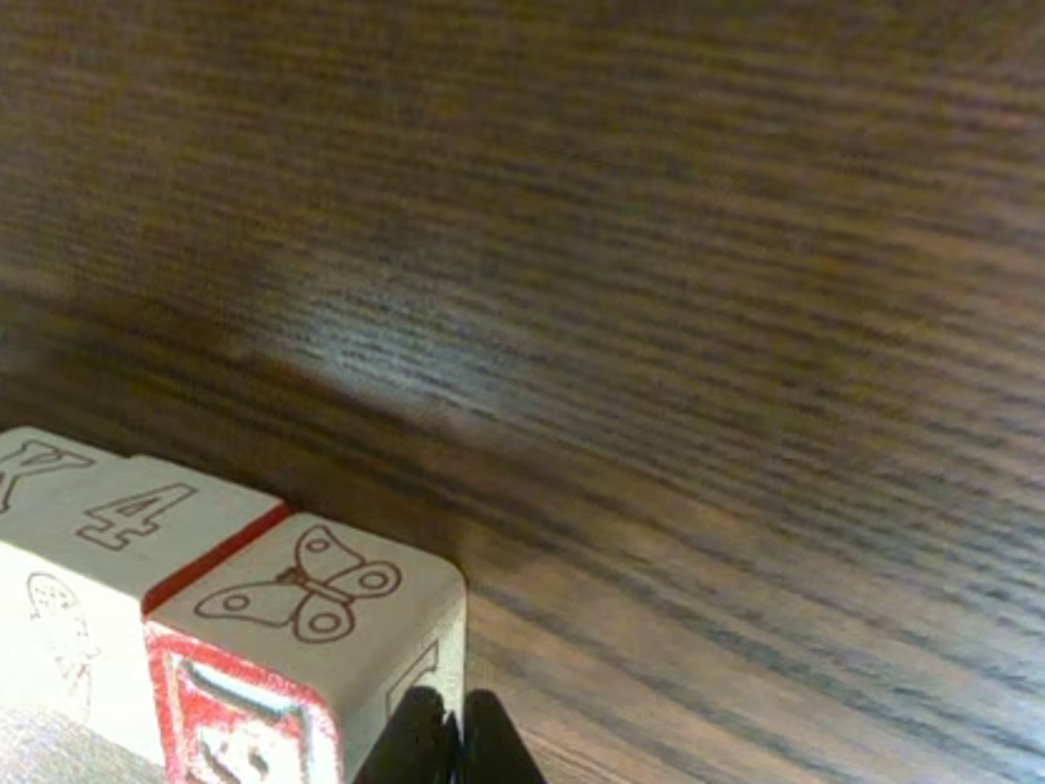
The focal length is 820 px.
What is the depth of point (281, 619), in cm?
9.9
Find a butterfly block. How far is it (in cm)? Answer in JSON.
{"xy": [317, 624], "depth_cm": 9.8}
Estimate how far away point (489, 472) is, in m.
0.10
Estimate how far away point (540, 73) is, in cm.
8.3
